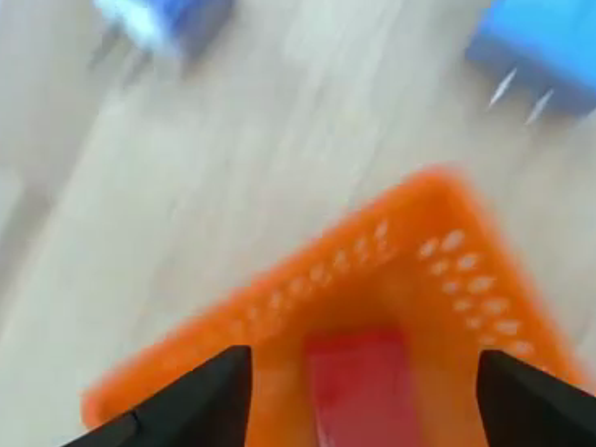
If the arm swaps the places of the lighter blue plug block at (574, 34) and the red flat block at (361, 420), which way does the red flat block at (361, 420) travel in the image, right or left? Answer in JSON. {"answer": "right"}
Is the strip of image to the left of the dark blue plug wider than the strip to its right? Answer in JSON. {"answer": "no"}
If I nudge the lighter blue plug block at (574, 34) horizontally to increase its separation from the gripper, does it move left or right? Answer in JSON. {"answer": "right"}
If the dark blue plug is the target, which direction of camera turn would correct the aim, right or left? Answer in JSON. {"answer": "left"}
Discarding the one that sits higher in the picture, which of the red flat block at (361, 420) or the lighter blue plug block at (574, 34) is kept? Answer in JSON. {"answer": "the red flat block"}
